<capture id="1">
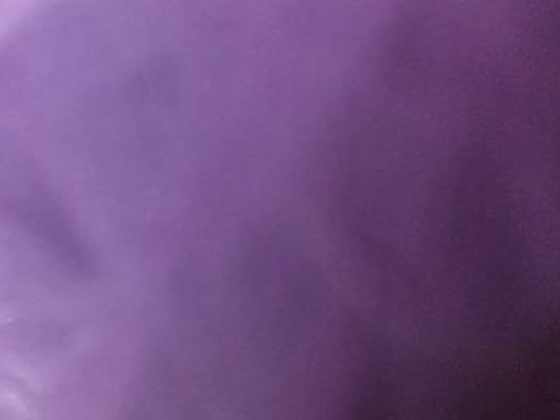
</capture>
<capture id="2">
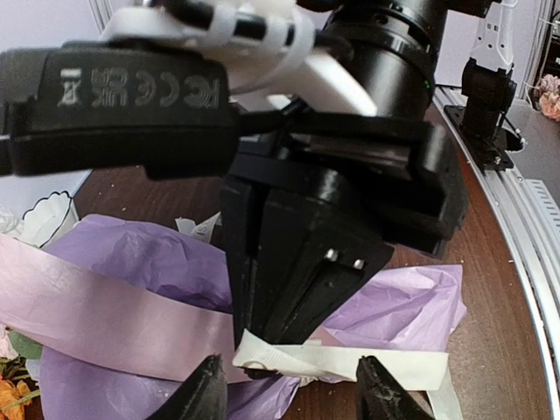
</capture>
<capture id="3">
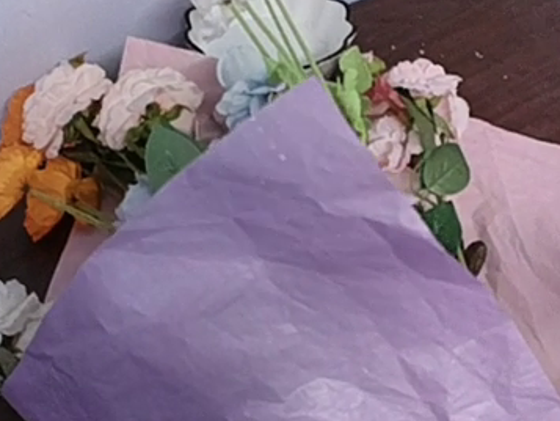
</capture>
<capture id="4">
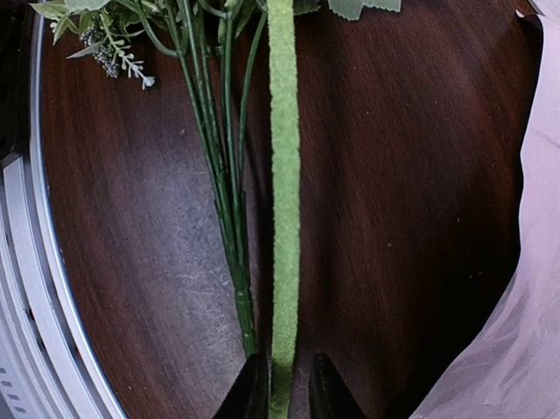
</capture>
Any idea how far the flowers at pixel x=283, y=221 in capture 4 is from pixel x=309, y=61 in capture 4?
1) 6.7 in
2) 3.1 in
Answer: 2) 3.1 in
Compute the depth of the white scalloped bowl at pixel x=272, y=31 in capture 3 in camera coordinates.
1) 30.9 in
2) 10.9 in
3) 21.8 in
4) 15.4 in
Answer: 4) 15.4 in
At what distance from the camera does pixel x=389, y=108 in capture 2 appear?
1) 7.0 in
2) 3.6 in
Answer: 2) 3.6 in
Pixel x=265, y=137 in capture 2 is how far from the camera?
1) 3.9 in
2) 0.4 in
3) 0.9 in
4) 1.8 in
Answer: 1) 3.9 in
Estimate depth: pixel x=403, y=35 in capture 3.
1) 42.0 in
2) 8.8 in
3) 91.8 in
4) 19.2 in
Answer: 4) 19.2 in
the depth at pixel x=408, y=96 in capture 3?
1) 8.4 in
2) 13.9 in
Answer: 2) 13.9 in
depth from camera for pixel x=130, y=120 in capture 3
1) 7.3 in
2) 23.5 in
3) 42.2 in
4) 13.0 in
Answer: 4) 13.0 in
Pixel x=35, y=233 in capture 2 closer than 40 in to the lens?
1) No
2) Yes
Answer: 2) Yes
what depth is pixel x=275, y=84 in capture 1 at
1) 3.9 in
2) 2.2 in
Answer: 1) 3.9 in
